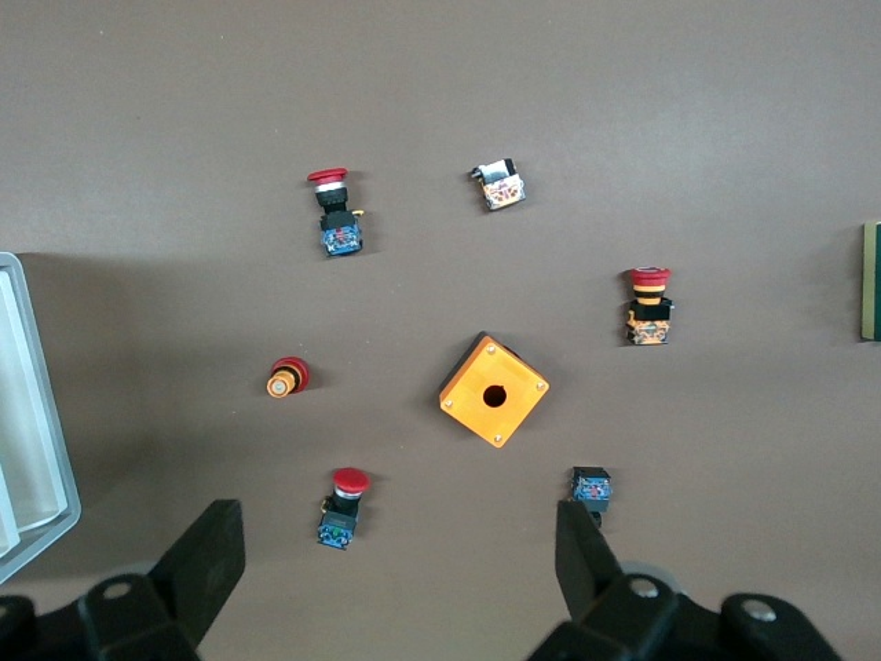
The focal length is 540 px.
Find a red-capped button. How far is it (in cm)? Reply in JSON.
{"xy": [350, 481], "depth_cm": 54.2}
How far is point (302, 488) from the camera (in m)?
0.566
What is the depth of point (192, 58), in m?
0.485
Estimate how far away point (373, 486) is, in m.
0.568
